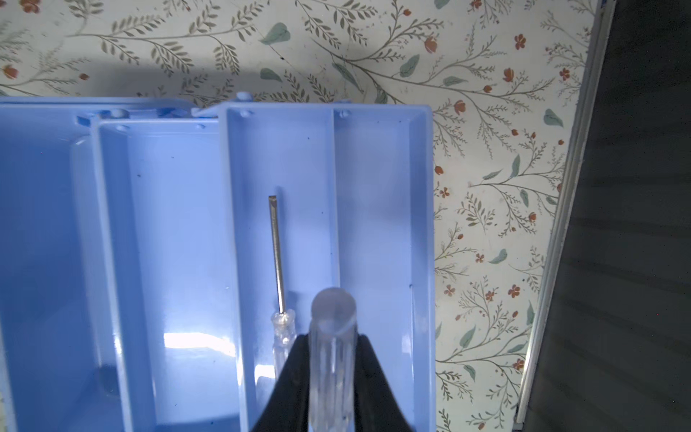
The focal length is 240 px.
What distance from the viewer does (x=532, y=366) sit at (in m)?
0.33

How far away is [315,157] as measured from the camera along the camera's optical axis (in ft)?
0.52

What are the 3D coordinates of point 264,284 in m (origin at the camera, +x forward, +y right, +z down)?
(0.157, -0.044, 0.045)

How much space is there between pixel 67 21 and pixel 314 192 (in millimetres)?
289

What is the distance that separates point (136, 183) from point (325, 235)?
13.9 centimetres

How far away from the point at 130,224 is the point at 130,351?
8.0cm

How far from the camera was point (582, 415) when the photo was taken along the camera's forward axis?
0.33 metres

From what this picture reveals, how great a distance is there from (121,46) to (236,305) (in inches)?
10.45

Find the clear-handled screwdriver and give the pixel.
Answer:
(333, 310)

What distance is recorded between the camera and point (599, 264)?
0.34 metres

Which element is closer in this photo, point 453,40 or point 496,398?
point 453,40

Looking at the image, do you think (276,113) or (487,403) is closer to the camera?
(276,113)

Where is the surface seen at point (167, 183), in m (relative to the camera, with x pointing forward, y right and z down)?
(0.177, -0.120, -0.018)

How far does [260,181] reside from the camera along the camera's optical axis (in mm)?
153

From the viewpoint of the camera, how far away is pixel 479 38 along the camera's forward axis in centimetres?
28.8

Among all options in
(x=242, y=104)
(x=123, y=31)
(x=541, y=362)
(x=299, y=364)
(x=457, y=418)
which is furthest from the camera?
(x=541, y=362)

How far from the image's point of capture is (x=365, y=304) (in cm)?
17.1

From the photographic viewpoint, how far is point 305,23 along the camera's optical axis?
257 mm
